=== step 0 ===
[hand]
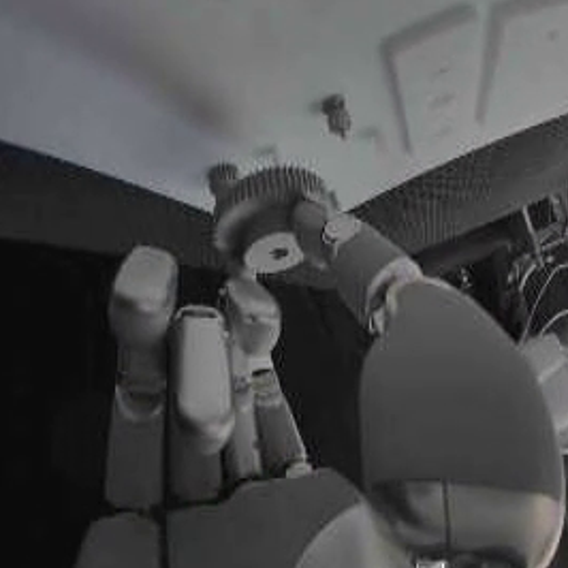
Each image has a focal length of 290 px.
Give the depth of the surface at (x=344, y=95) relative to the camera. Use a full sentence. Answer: In camera coordinates, the surface at (x=344, y=95) has a depth of 15.3 cm.
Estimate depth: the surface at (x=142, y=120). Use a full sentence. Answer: The surface at (x=142, y=120) lies at roughly 13.1 cm from the camera.
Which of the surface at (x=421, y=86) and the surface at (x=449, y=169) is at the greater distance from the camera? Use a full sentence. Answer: Between the surface at (x=421, y=86) and the surface at (x=449, y=169), the one lying at greater depth is the surface at (x=449, y=169).
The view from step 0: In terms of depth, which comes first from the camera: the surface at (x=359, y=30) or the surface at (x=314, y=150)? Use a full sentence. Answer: Of the surface at (x=359, y=30) and the surface at (x=314, y=150), the lower depth value goes to the surface at (x=359, y=30).
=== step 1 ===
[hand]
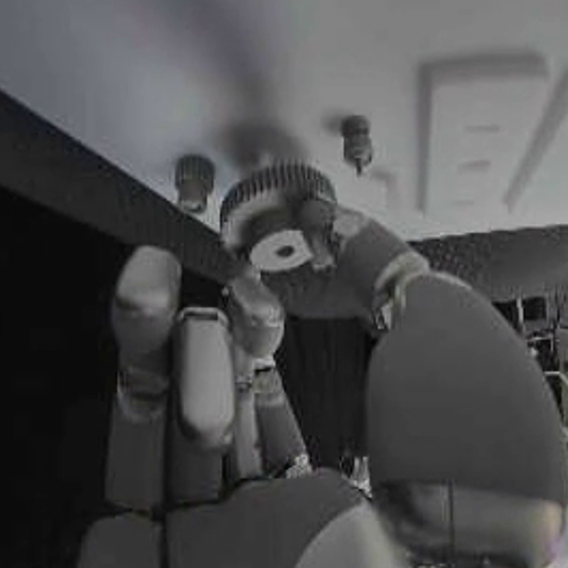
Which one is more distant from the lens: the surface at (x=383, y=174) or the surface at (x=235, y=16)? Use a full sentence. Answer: In terms of distance to the camera, between the surface at (x=383, y=174) and the surface at (x=235, y=16) the larger belongs to the surface at (x=383, y=174).
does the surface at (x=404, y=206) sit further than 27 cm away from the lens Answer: no
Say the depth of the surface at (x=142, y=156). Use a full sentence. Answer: In camera coordinates, the surface at (x=142, y=156) has a depth of 14.3 cm.
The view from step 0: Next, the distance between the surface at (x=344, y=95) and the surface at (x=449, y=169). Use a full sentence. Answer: Measured in 3D, the distance from the surface at (x=344, y=95) to the surface at (x=449, y=169) is 18.7 cm.
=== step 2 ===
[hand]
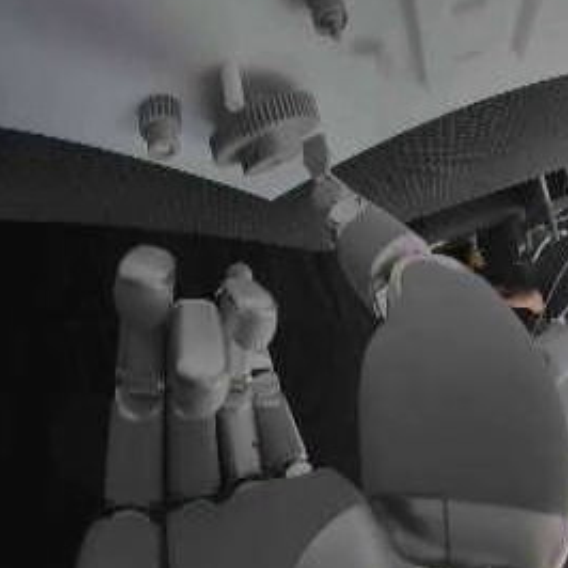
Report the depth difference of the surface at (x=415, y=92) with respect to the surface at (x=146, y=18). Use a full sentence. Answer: Measured from the camera, the surface at (x=415, y=92) sits behind the surface at (x=146, y=18) by 8.0 cm.
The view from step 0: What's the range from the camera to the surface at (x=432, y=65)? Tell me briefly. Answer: The depth of the surface at (x=432, y=65) is 12.9 cm.
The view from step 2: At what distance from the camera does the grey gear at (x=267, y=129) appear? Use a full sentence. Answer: The depth at the grey gear at (x=267, y=129) is 12.6 cm.
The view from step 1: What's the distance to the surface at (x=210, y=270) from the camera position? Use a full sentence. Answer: From the lens, the surface at (x=210, y=270) is about 33.5 cm away.
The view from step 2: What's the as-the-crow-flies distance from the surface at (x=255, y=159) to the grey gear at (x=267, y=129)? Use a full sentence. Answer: The surface at (x=255, y=159) and the grey gear at (x=267, y=129) sit about 1.7 cm from each other.
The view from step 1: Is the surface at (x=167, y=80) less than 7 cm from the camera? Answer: no
